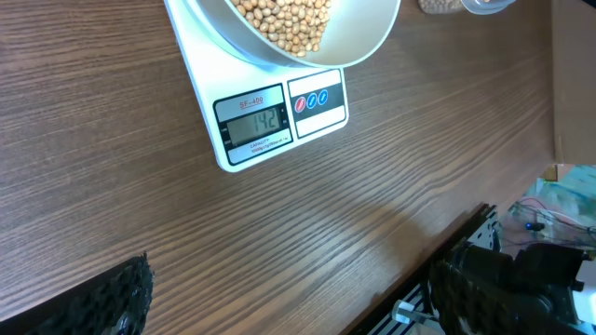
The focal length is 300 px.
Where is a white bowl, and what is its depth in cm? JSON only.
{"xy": [363, 18], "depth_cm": 24.2}
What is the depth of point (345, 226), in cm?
35.6
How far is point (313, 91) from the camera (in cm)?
29.0
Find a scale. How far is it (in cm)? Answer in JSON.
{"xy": [274, 106], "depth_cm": 26.7}
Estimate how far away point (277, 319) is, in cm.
31.0
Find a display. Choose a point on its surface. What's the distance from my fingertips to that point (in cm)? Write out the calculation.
Where the fingertips would meet: pixel (295, 275), depth ≈ 9.5 cm
Display: pixel (257, 125), depth ≈ 26.0 cm
Ahead = object depth - fingertip depth = 26.0 - 9.5 = 16.5 cm
Right of the fingertips ≈ -3.4 cm
Down from the fingertips ≈ -7.1 cm
Straight-line distance = √(ahead² + right² + down²) = √(16.5² + (-3.4)² + (-7.1)²) = 18.3 cm
